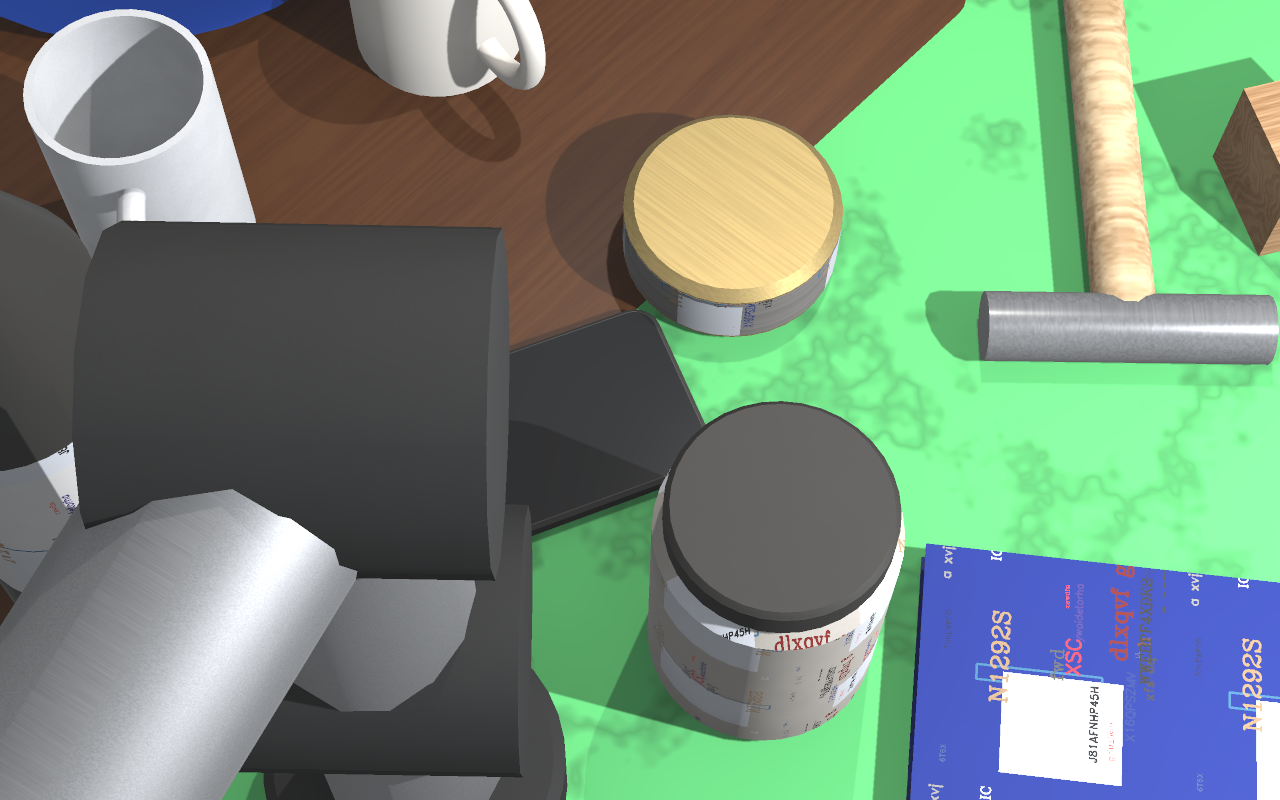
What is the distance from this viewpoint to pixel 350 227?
0.475 metres

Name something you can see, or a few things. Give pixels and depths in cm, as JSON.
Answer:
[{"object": "mug", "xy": [131, 110], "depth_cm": 82.7}, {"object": "jar", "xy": [772, 568], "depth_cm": 66.9}]

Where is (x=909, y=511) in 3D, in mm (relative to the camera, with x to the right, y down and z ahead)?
(101, 42, 810)

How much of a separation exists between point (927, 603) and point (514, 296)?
0.669 feet

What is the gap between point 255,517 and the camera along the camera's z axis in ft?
1.465

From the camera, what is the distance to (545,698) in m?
0.742

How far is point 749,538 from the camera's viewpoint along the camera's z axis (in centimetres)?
67.3

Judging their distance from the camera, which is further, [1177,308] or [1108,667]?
[1177,308]

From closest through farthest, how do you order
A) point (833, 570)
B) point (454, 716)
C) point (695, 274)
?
point (454, 716)
point (833, 570)
point (695, 274)

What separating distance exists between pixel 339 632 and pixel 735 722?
251mm

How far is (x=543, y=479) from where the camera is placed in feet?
2.640

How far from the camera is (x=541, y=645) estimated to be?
2.575 feet

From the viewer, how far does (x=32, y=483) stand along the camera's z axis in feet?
2.168

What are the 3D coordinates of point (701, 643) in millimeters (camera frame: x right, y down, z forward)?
(20, 79, 697)

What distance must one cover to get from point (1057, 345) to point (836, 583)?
0.197 metres

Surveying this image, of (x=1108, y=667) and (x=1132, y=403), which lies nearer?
(x=1108, y=667)

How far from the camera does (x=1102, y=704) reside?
0.762 meters

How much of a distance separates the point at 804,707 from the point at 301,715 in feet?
0.690
